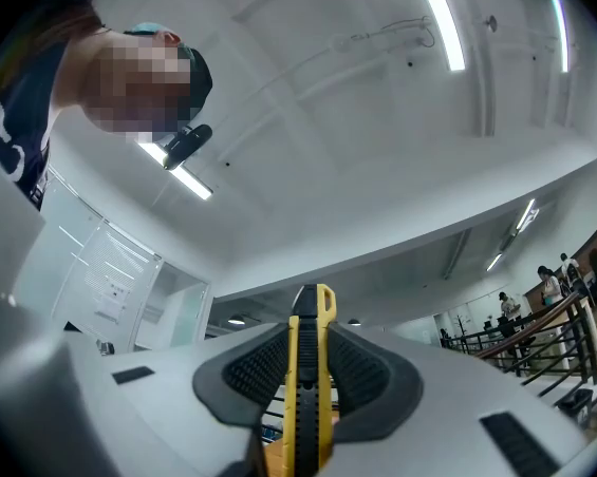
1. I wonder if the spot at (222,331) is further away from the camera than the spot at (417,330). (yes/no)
No.
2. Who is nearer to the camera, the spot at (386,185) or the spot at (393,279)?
spot at (386,185)
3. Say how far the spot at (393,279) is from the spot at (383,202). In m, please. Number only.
4.32
